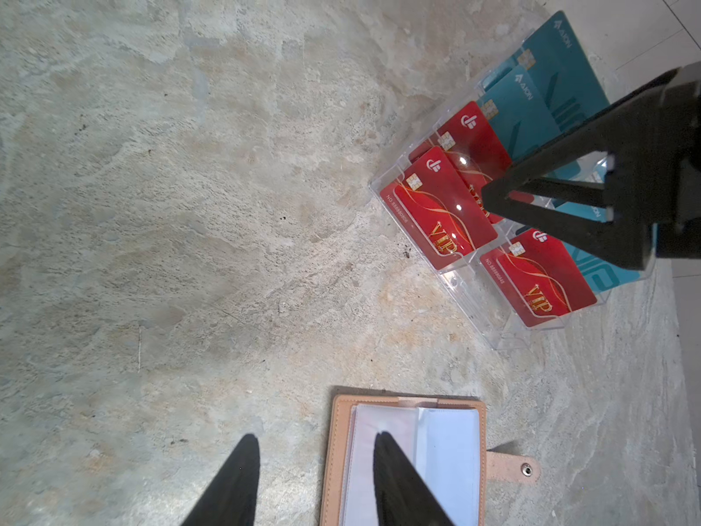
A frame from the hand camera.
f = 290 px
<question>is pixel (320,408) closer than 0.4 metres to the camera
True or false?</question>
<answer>True</answer>
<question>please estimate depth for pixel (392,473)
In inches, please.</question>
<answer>Around 3 inches.</answer>
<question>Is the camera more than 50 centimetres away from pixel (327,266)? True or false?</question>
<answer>False</answer>
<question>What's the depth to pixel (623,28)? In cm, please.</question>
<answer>Roughly 56 centimetres.</answer>
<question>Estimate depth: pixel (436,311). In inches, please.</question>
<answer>11 inches from the camera.</answer>
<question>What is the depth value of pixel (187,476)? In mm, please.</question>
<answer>That's 152 millimetres.</answer>
